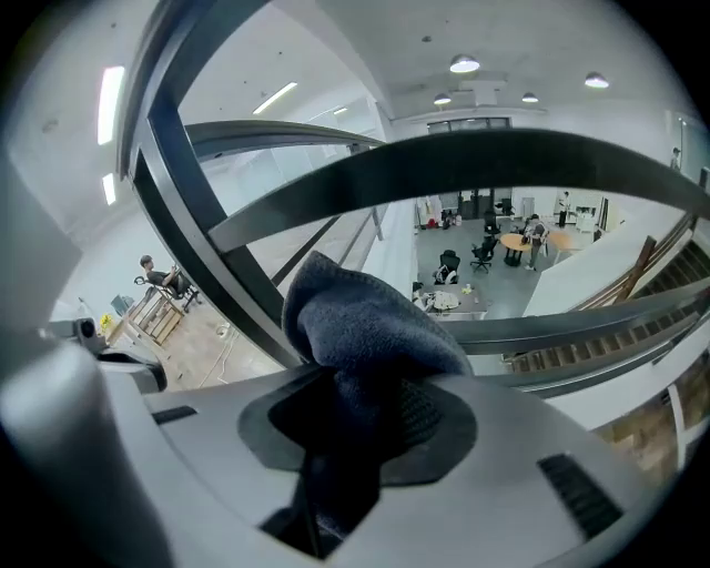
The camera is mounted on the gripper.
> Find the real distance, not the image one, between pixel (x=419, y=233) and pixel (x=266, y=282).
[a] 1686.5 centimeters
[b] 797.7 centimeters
[b]
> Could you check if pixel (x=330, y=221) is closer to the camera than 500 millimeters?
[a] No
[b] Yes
[a]
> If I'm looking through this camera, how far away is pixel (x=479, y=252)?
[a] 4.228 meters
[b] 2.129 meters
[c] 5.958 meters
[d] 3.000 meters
[a]
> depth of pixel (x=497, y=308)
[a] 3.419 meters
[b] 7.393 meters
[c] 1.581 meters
[a]
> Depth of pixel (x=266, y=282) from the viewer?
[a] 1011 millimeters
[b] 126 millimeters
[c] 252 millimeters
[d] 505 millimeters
[c]
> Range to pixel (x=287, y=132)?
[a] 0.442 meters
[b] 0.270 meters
[a]
